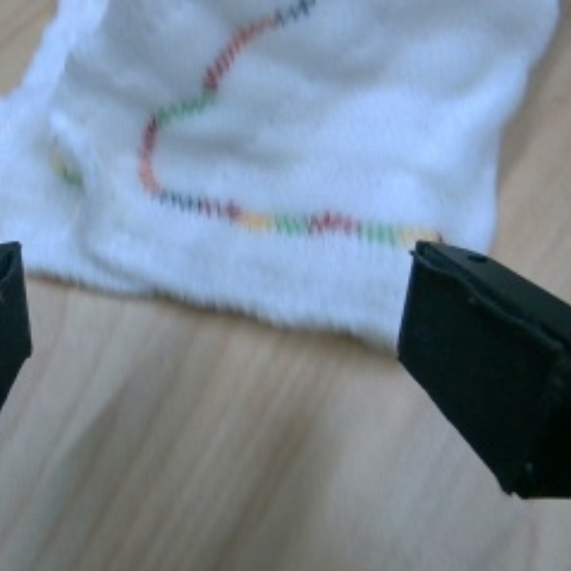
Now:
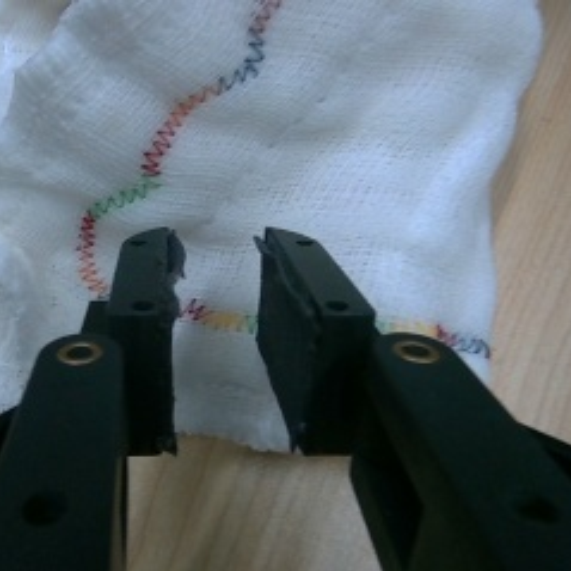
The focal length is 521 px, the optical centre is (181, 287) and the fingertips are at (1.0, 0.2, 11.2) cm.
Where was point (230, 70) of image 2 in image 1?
[286, 5]
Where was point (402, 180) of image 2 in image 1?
[420, 118]
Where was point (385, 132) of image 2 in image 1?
[410, 77]
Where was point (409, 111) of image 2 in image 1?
[432, 62]
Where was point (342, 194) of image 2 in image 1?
[367, 125]
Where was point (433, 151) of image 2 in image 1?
[449, 98]
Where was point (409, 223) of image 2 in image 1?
[422, 152]
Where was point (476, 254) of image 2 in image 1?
[481, 189]
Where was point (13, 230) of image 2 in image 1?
[88, 130]
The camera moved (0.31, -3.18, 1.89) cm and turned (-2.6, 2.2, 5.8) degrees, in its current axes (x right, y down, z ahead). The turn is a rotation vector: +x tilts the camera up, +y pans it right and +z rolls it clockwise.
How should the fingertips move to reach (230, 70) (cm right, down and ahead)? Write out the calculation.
Same point in image 1: (286, 5)
Lens distortion: small
Without the rotation = (286, 5) rotated by (2.6, -2.2, -5.8) degrees = (237, -33)
Parallax in y = -33 - 70 = -103 px
Pixels from centre = -33 - 287 = -320 px
Depth = (focal length × move down - pixels from centre × move ahead) / parallax = (521 × (-3.18) - (-320) × 1.89) / (-103) = (-1656.78 - (-604.8)) / (-103) = -1051.98 / (-103) = 10.2 cm
Right of the camera = (x - centre x) × depth / focal length = (230 - 181) × 10.2 / 521 = 1.0 cm
Down from the camera = (y - centre y) × depth / focal length = (70 - 287) × 10.2 / 521 = -4.2 cm
Offset = (right, down, depth) - fingertips = (1.0, -4.2, 10.2) - (1.0, 0.2, 11.2) = (0.0, -4.4, -1.0) cm
Would the fingertips close on that exact spot? no
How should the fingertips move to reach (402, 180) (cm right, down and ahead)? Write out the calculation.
Same point in image 1: (420, 118)
Lens distortion: small
Without the rotation = (420, 118) rotated by (2.6, -2.2, -5.8) degrees = (381, 72)
Parallax in y = 72 - 180 = -108 px
Pixels from centre = 72 - 287 = -215 px
Depth = (focal length × move down - pixels from centre × move ahead) / parallax = (521 × (-3.18) - (-215) × 1.89) / (-108) = (-1656.78 - (-406.35)) / (-108) = -1250.43 / (-108) = 11.6 cm
Right of the camera = (x - centre x) × depth / focal length = (402 - 181) × 11.6 / 521 = 4.9 cm
Down from the camera = (y - centre y) × depth / focal length = (180 - 287) × 11.6 / 521 = -2.4 cm
Offset = (right, down, depth) - fingertips = (4.9, -2.4, 11.6) - (1.0, 0.2, 11.2) = (3.9, -2.6, 0.4) cm
Would the fingertips close on that exact spot? no
